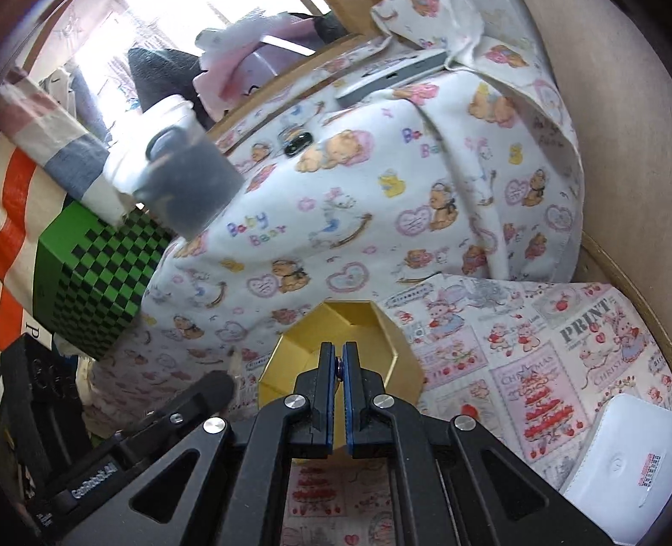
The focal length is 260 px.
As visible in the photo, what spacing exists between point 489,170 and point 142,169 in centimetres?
25.0

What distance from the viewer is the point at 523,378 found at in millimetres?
130

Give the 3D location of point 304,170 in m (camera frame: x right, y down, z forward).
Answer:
(-0.019, -0.062, 0.150)

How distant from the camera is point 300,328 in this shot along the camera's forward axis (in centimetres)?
22.0

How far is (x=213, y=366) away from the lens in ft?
0.945

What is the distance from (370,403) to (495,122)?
17.9 centimetres

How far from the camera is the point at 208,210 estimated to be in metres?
0.182

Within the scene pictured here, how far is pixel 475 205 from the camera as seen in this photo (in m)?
0.157

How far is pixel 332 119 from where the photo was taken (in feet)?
0.501

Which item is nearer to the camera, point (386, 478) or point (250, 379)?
point (386, 478)

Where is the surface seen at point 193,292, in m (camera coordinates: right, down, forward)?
(-0.126, 0.016, 0.208)

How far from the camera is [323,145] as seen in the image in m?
0.145

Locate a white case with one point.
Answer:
[627,464]

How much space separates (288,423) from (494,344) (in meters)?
0.154

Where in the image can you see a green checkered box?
[91,268]

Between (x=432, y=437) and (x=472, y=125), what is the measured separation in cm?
16.7

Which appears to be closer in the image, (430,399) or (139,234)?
(430,399)

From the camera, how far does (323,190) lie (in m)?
0.156

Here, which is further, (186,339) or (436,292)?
(186,339)
